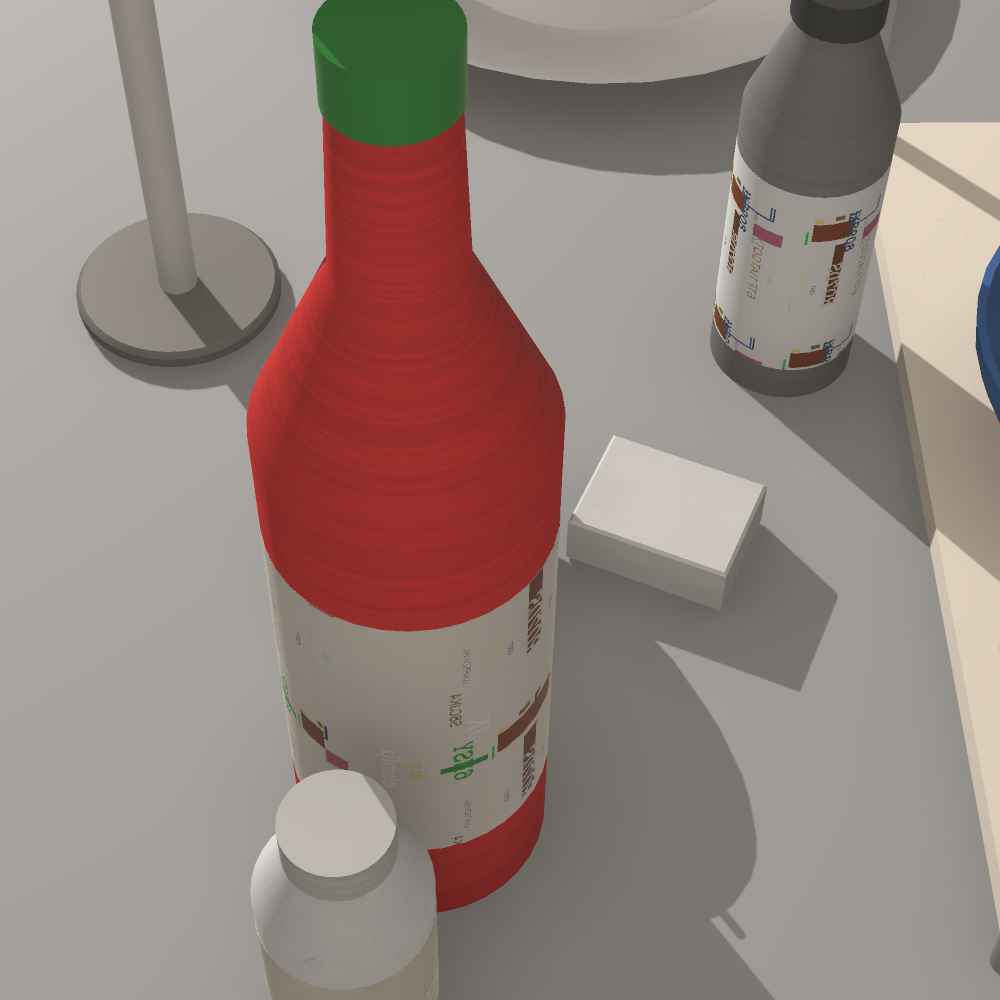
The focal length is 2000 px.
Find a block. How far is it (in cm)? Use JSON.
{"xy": [665, 522], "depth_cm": 66.5}
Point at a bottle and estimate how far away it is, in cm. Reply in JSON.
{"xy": [411, 468], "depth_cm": 44.4}
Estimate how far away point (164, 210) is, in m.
0.711
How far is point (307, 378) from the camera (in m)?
0.444
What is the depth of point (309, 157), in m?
0.803
